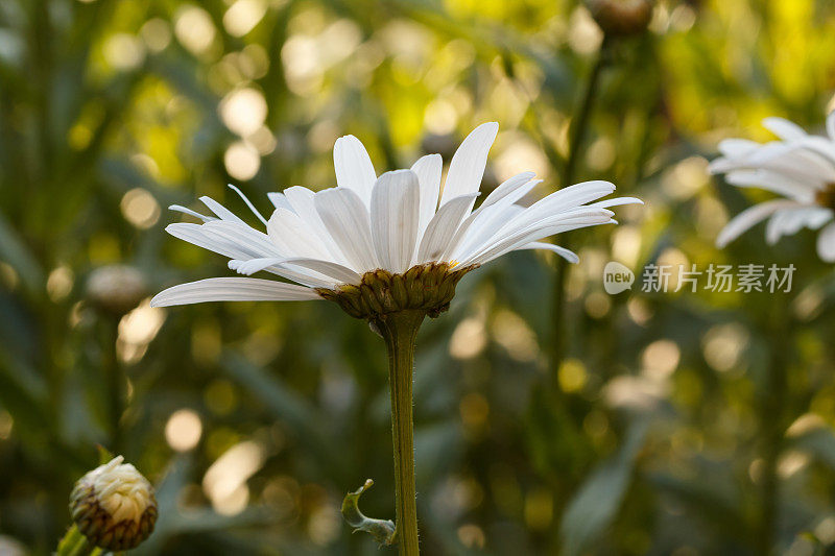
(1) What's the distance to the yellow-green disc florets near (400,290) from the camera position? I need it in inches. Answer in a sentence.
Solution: The z-distance from the camera to the yellow-green disc florets near (400,290) is 7.7 inches.
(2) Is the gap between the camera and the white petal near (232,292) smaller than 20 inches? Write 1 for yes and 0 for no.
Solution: 1
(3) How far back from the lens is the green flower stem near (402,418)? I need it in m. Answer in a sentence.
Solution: The green flower stem near (402,418) has a depth from the camera of 0.187 metres.
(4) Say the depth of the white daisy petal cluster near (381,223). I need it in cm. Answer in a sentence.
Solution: The distance from the camera to the white daisy petal cluster near (381,223) is 18.6 centimetres.
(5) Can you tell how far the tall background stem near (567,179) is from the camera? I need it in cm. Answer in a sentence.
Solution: The tall background stem near (567,179) lies at roughly 28.7 centimetres from the camera.
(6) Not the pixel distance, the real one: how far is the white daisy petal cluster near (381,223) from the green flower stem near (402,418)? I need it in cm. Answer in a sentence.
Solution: The straight-line distance between the white daisy petal cluster near (381,223) and the green flower stem near (402,418) is 2.7 centimetres.
